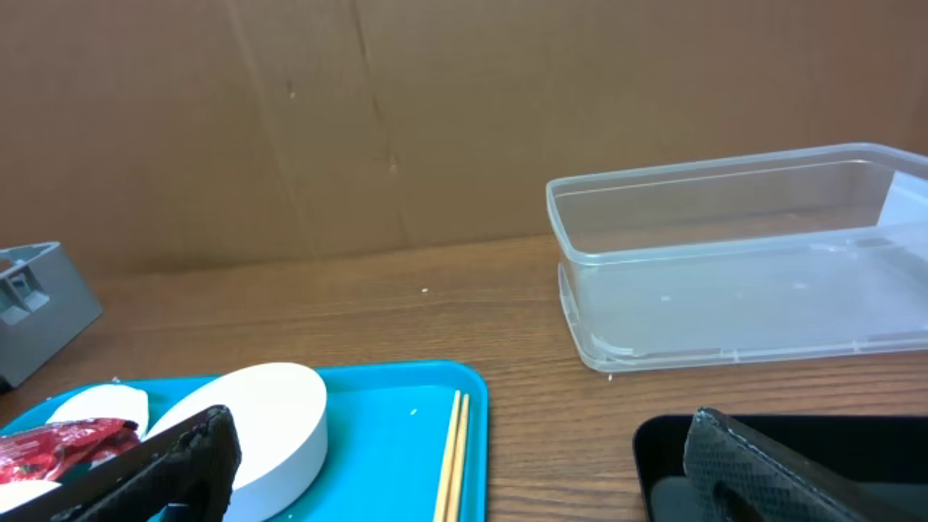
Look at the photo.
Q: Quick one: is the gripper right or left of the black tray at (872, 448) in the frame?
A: Left.
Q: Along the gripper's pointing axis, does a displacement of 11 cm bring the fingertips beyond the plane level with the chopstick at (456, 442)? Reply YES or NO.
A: NO.
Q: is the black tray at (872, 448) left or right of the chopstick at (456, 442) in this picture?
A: Right.
